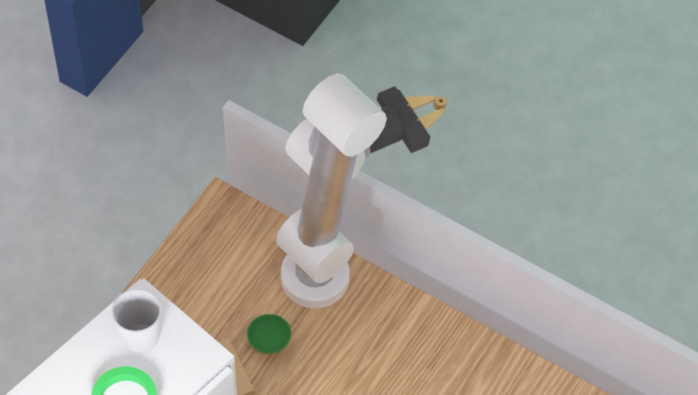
The bowl at (x=268, y=333) lies at roughly 3.8 metres from the camera.
Between pixel (x=100, y=259) and pixel (x=239, y=383), the one that lies farther from the camera is pixel (x=100, y=259).
Pixel (x=200, y=387) lies at a distance from the bowl at (x=268, y=333) of about 0.5 metres.
The camera is separated from pixel (x=254, y=319) by 3.8 metres.
